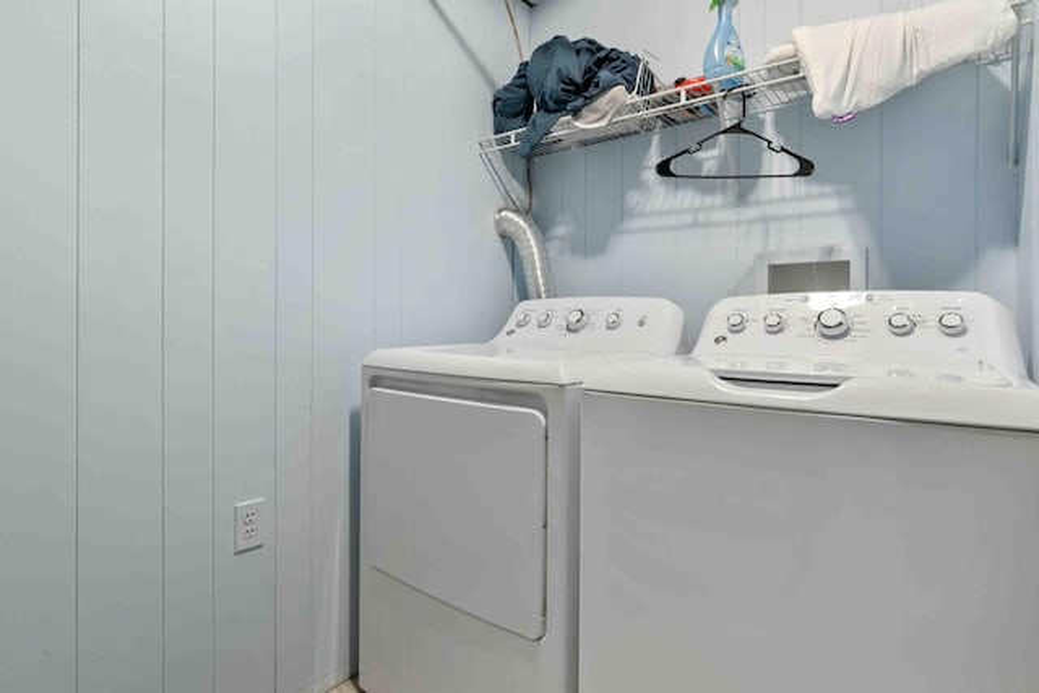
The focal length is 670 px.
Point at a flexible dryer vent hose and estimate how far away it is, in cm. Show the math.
Pixel: (528, 250)
Edge pixels: (508, 210), (549, 297)
Size in the image = sqrt((549 - 508)^2 + (297 - 210)^2) = 96 px
Physical size ≈ 29.4 cm
Distance = focal length * physical size / size in the image = 670 * 29.4 / 96 = 205.2 cm
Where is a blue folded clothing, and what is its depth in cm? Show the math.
Pixel: (560, 86)
Edge pixels: (494, 119), (635, 55)
Size in the image = sqrt((635 - 494)^2 + (119 - 55)^2) = 155 px
Physical size ≈ 41.1 cm
Distance = focal length * physical size / size in the image = 670 * 41.1 / 155 = 177.7 cm
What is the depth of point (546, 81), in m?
1.808
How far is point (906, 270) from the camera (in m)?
1.562
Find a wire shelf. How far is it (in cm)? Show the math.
Pixel: (671, 107)
Edge pixels: (482, 153), (804, 78)
Size in the image = sqrt((804 - 482)^2 + (153 - 78)^2) = 331 px
Physical size ≈ 83.3 cm
Distance = focal length * physical size / size in the image = 670 * 83.3 / 331 = 168.6 cm
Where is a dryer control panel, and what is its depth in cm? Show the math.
Pixel: (866, 338)
Edge pixels: (700, 335), (1018, 344)
Size in the image = sqrt((1018 - 700)^2 + (344 - 335)^2) = 318 px
Physical size ≈ 61.8 cm
Distance = focal length * physical size / size in the image = 670 * 61.8 / 318 = 130.2 cm
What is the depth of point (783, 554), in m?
1.012
